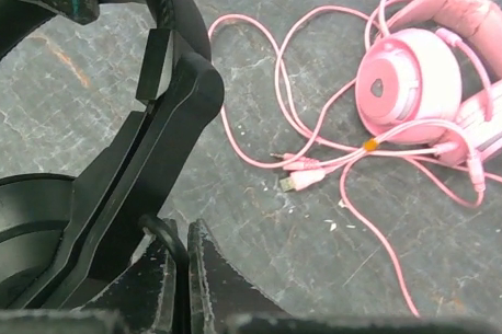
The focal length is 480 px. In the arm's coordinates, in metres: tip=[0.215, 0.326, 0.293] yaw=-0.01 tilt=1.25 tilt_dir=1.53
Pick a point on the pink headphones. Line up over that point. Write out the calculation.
Pink headphones: at (409, 82)
Going straight down, the gripper lands at: (164, 307)
Gap right in the picture ≈ 0.204 m
Gap up in the picture ≈ 0.178 m
Picture right, in the arm's axes = (cos(yaw), sin(yaw)) = (cos(-0.01), sin(-0.01)) = (1.000, -0.010)
Picture up, in the arm's axes = (-sin(yaw), cos(yaw)) = (0.010, 1.000)
Move = gap right × picture right + gap up × picture up = 0.204 × (1.000, -0.010) + 0.178 × (0.010, 1.000) = (0.206, 0.176) m
New position = tip + move = (0.215, 0.326) + (0.206, 0.176) = (0.421, 0.502) m
Distance to move = √(0.206² + 0.176²) = 0.271 m
Lined up before the move (within 0.02 m)? 0.271 ≥ 0.02, so no
